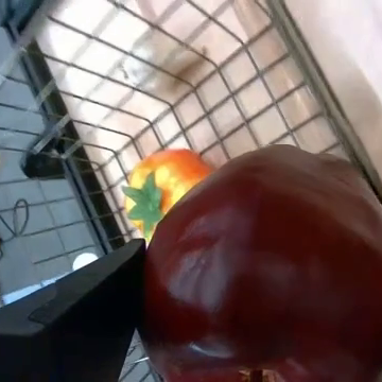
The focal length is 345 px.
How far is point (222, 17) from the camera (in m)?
0.272
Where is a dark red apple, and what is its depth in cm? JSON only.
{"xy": [272, 260], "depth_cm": 7.3}
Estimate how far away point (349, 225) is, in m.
0.082
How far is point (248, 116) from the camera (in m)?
0.272
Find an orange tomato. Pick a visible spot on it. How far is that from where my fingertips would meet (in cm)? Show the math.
Where the fingertips would meet: pixel (269, 254), depth ≈ 11.0 cm
Orange tomato: pixel (165, 181), depth ≈ 24.5 cm
Forward = object depth - fingertip depth = 24.5 - 11.0 = 13.5 cm
Right of the fingertips ≈ -6.1 cm
Down from the fingertips ≈ -2.8 cm
Straight-line distance = √(forward² + right² + down²) = √(13.5² + (-6.1)² + (-2.8)²) = 15.1 cm
